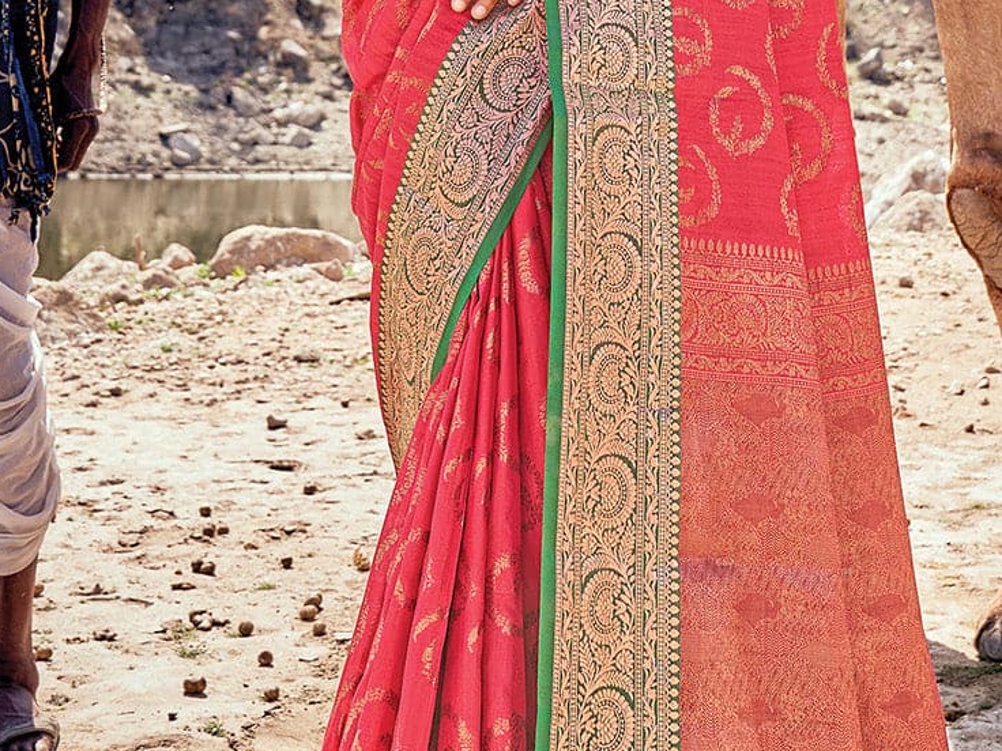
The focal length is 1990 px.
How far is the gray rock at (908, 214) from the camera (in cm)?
997.7
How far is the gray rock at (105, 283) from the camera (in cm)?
884.4
